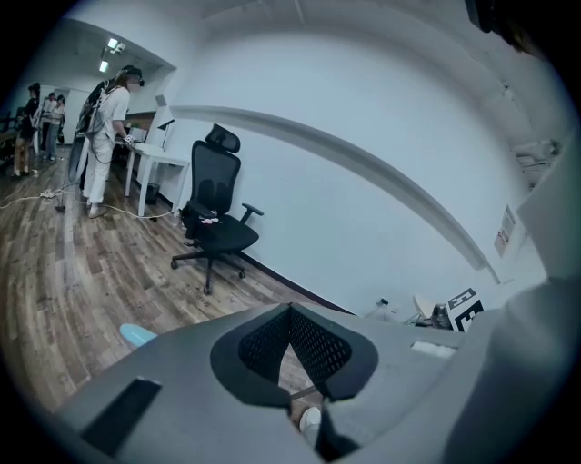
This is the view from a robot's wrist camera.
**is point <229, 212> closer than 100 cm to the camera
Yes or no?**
No.

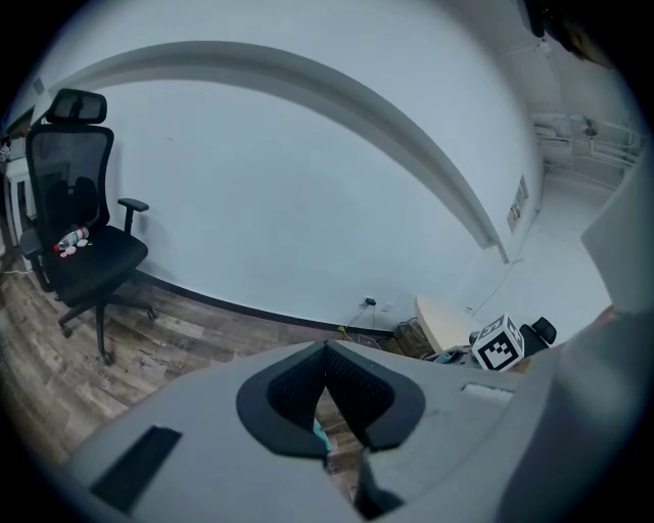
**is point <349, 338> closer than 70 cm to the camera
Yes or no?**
No.

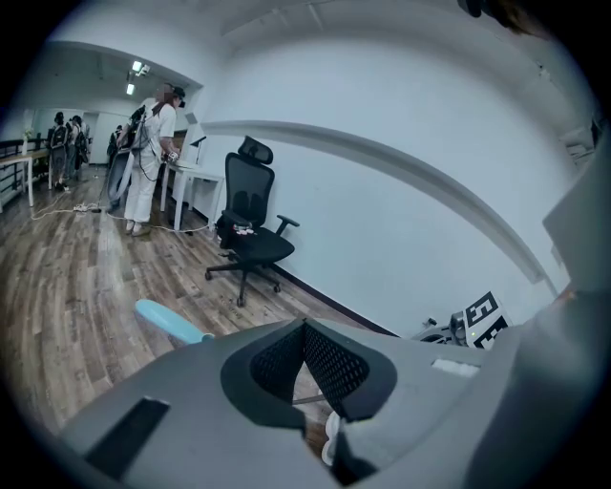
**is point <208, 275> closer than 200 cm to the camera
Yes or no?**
Yes.

